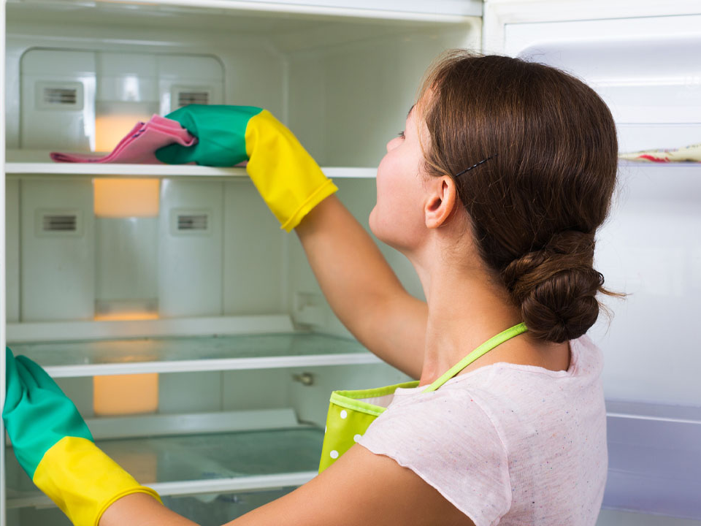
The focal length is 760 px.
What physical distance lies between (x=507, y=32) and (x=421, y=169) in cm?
45

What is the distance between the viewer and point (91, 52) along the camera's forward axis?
168cm

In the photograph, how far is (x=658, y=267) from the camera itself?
1.21 m

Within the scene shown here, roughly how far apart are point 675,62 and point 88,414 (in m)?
1.40

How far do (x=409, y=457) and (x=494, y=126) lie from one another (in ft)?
1.15

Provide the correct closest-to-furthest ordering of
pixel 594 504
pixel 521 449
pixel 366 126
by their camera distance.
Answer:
1. pixel 521 449
2. pixel 594 504
3. pixel 366 126

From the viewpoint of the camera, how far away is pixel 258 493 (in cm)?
162

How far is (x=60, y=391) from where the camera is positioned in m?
1.14

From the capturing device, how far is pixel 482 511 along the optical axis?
72 cm

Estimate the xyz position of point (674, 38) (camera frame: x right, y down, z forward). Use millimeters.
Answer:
(481, -334, 1102)

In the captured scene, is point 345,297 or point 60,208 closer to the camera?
point 345,297

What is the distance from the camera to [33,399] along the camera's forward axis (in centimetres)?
110

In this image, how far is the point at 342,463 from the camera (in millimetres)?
741

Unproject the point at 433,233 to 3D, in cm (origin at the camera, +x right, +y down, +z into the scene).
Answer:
(10, -3, 89)

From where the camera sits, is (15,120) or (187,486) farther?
(15,120)

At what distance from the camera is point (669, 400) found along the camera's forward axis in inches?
48.3

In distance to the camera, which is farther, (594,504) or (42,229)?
(42,229)

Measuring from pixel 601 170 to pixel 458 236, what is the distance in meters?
0.17

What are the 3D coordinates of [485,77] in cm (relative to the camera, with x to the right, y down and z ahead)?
(15, -21, 83)

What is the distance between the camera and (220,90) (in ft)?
5.78

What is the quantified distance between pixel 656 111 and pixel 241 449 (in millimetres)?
1073

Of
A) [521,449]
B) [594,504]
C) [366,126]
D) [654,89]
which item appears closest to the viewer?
[521,449]

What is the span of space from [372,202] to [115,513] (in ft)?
2.73
